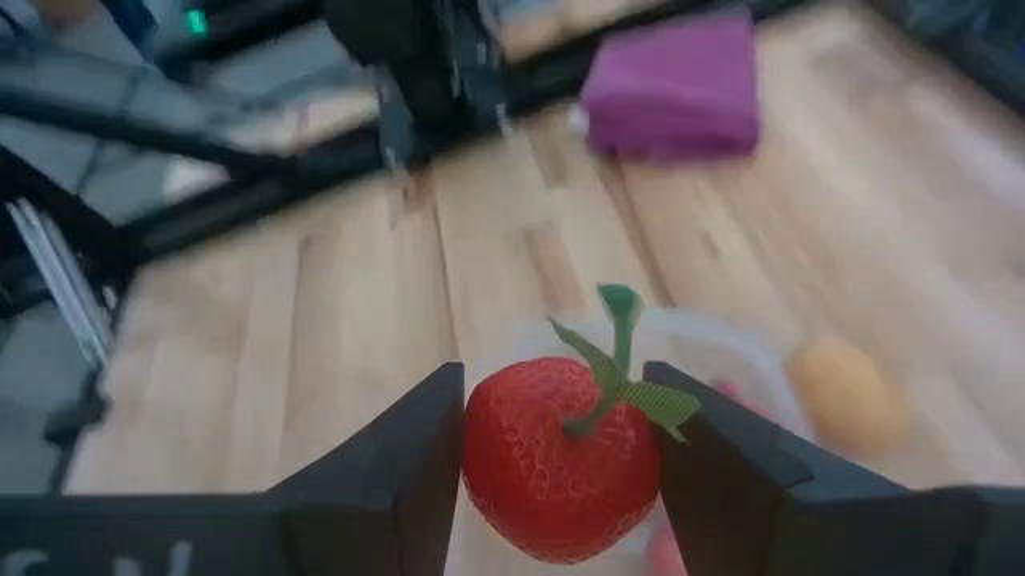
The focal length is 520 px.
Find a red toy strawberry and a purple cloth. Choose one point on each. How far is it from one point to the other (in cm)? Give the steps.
Red toy strawberry: pixel (561, 456), depth: about 9.0 cm
Purple cloth: pixel (670, 95), depth: about 38.6 cm
Difference across the image: about 20.8 cm
Depth difference = 38.6 - 9.0 = 29.6 cm
Distance = sqrt(difference across the image^2 + depth difference^2) = sqrt(20.8^2 + 29.6^2) = 36.2 cm
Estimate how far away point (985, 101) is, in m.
0.343
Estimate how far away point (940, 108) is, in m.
0.352
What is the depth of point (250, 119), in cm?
65.2
